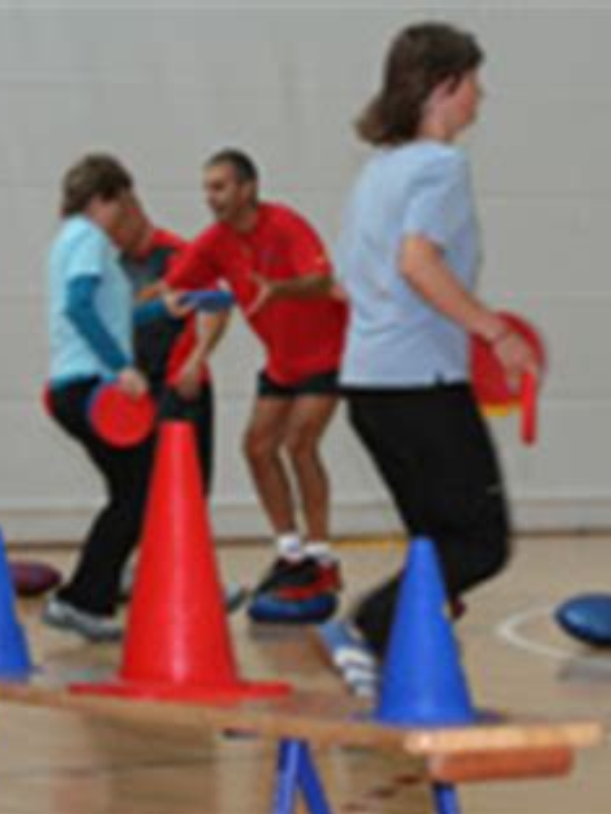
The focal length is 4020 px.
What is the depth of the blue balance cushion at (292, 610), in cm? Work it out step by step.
Edges: (246, 608), (336, 609)
Physical size ≈ 32.6 cm
Apparent size = √((336 − 246)² + (609 − 608)²) = 90 px
Depth = focal length × physical size ÷ apparent size = 4020 × 32.6 ÷ 90 = 1456.1 cm
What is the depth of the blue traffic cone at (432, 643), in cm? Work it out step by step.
Edges: (426, 538), (397, 725)
Physical size ≈ 26.8 cm
Apparent size = √((426 − 397)² + (725 − 538)²) = 189 px
Depth = focal length × physical size ÷ apparent size = 4020 × 26.8 ÷ 189 = 570.0 cm
